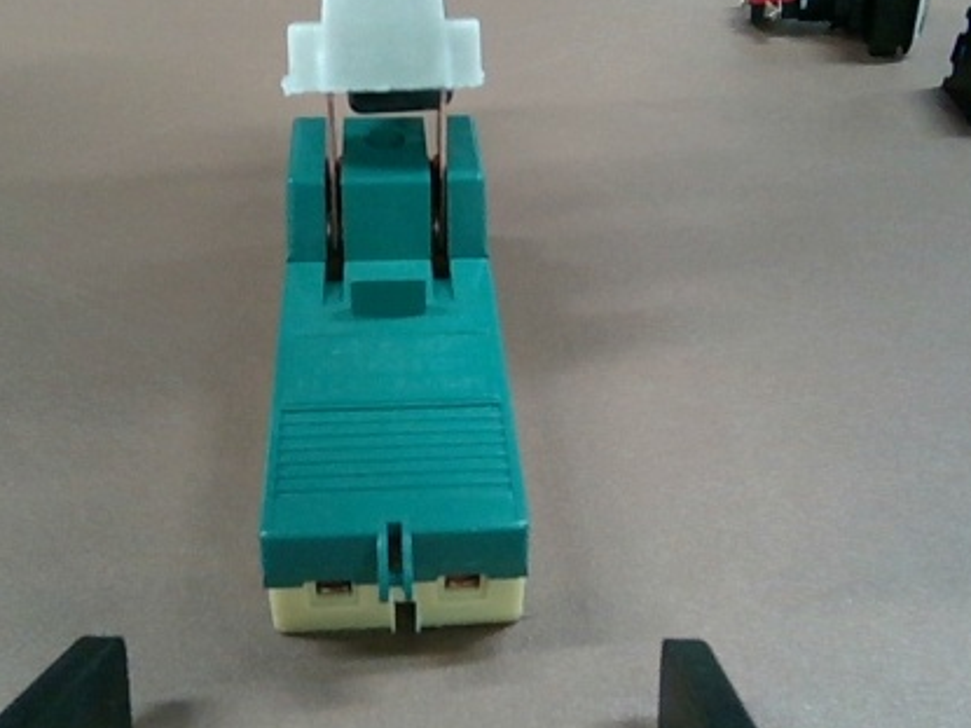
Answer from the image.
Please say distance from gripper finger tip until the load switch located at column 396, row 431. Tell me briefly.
roughly 49 millimetres
